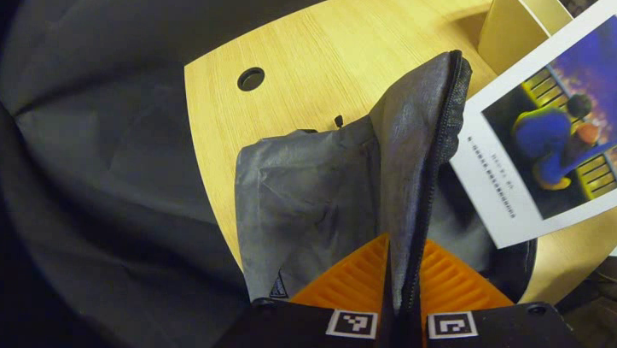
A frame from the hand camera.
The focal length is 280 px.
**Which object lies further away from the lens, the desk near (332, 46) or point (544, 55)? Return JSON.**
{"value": "desk near (332, 46)"}

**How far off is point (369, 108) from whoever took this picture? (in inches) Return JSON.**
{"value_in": 16.2}

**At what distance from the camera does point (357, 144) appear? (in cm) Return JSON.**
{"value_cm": 37.4}

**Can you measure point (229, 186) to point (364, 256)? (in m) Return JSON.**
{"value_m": 0.362}

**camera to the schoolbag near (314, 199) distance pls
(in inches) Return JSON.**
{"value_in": 14.6}

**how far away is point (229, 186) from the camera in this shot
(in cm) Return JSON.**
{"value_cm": 44.5}

